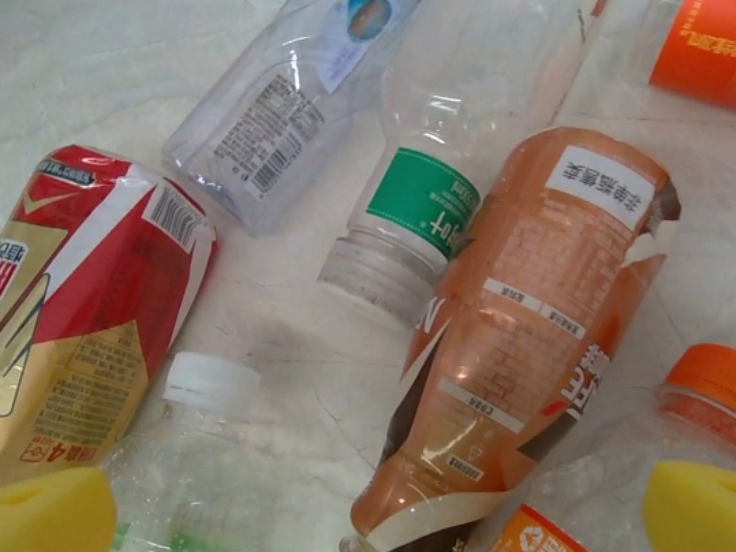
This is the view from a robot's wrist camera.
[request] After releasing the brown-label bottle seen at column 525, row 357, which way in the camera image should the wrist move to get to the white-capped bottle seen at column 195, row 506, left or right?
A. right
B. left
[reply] B
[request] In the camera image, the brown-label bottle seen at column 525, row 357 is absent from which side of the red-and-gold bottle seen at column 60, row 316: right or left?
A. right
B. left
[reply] B
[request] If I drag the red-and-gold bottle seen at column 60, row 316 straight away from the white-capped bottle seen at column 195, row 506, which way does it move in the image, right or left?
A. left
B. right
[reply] A
